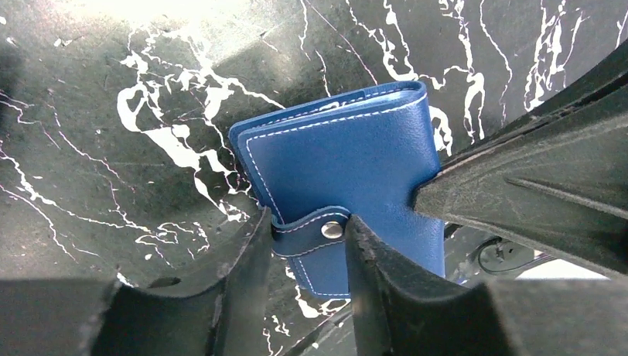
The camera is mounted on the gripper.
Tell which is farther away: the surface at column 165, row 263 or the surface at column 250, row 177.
The surface at column 165, row 263
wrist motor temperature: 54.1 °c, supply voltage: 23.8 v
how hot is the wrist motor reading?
the wrist motor is reading 54.1 °c.
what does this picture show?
it's a close-up of a robot gripper's dark fingers at a blue case with a snap strap, which lies on a dark surface with white marble-like veins.
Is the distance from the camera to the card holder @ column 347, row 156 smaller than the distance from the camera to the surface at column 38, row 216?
Yes
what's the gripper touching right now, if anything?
its dark fingers are at the strap of a blue leather-look case with white stitching.
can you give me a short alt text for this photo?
a blue stitched case with a snap strap on a black and white marbled surface, with dark gripper fingers around it.
